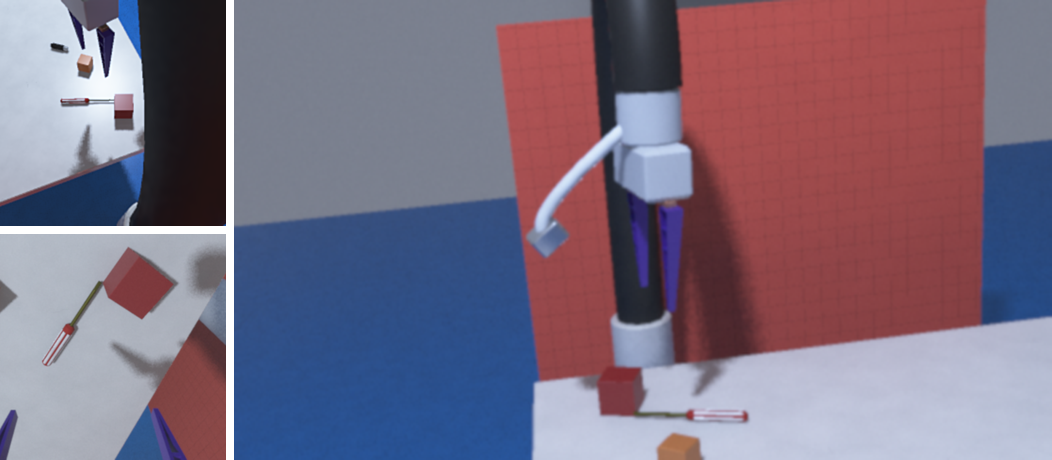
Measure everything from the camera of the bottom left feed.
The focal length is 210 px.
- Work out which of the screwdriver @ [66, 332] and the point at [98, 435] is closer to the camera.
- the screwdriver @ [66, 332]
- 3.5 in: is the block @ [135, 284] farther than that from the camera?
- yes
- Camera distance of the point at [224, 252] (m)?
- roughly 0.238 m
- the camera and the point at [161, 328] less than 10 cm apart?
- no
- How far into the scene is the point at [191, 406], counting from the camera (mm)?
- roughly 793 mm
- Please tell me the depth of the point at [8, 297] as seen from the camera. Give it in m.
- roughly 0.224 m
